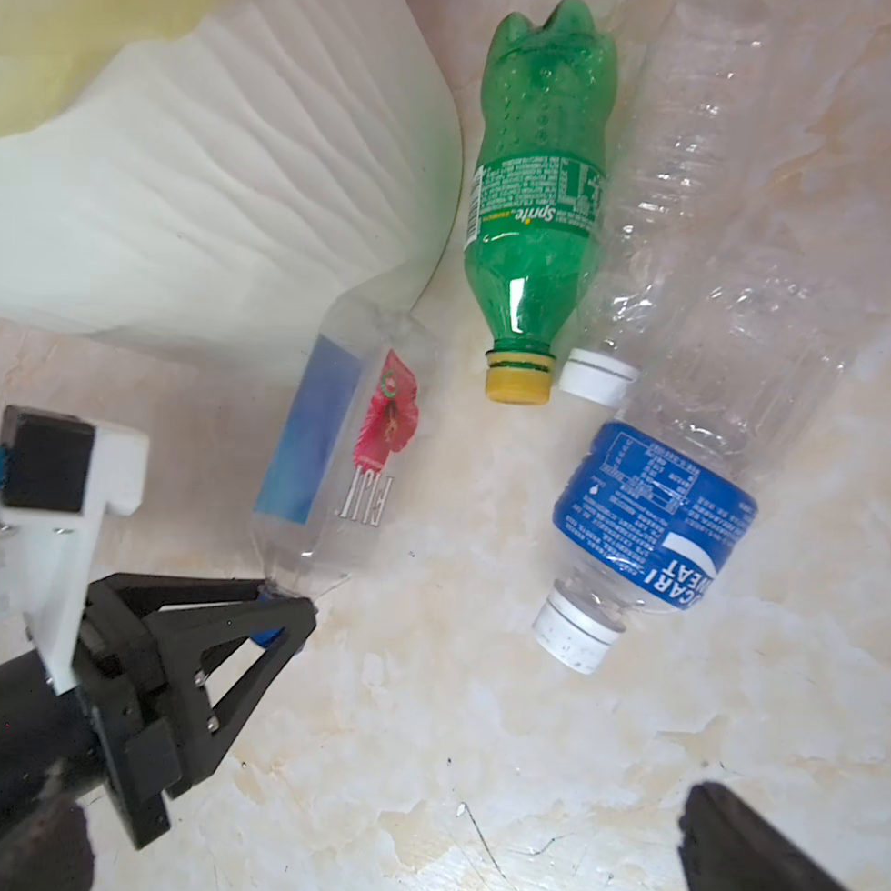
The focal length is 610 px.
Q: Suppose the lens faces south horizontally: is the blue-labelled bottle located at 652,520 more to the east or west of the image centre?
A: west
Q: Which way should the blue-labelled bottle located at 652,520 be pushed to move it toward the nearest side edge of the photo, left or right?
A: right
